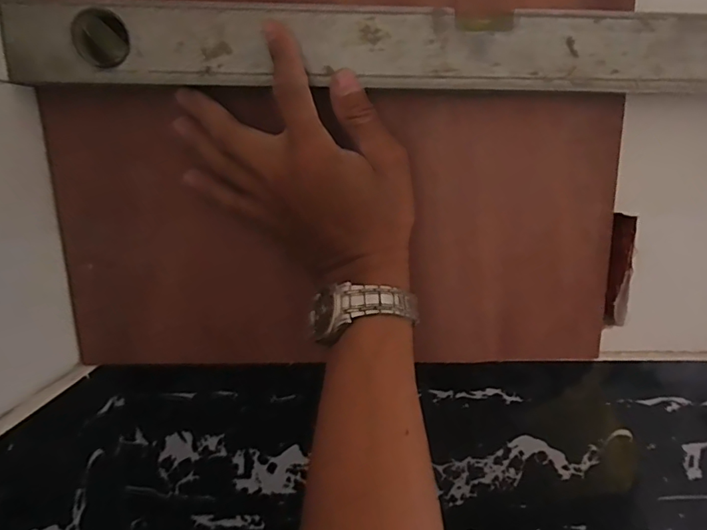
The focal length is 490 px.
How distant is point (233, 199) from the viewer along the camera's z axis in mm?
349

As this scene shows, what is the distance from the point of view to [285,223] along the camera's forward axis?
0.339 meters

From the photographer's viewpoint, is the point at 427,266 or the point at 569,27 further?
the point at 427,266

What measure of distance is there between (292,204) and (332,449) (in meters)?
0.151

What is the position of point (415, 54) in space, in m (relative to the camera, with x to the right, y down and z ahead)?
(0.041, -0.136, 0.316)

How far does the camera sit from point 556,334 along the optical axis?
0.372 m

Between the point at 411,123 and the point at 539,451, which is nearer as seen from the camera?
the point at 411,123

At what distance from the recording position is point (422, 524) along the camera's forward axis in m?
0.249

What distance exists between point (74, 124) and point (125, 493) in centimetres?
29.6

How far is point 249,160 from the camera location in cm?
32.5

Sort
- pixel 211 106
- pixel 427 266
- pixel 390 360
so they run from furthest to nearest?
pixel 427 266, pixel 211 106, pixel 390 360

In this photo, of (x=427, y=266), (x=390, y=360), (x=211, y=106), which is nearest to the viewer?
(x=390, y=360)

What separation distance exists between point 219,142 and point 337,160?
0.083 meters

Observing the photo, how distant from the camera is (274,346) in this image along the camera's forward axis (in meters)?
0.393

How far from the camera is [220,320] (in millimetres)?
393

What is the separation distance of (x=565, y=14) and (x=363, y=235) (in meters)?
0.194

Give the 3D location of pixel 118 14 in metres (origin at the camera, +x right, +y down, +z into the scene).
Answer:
(-0.142, -0.154, 0.328)

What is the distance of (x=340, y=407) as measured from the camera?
28.0cm

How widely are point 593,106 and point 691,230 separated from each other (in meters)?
0.165

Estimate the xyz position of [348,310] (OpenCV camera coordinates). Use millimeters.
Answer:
(-2, 27, 299)

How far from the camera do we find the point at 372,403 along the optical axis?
27.3 centimetres

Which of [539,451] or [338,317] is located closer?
[338,317]

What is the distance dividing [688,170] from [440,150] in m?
0.224
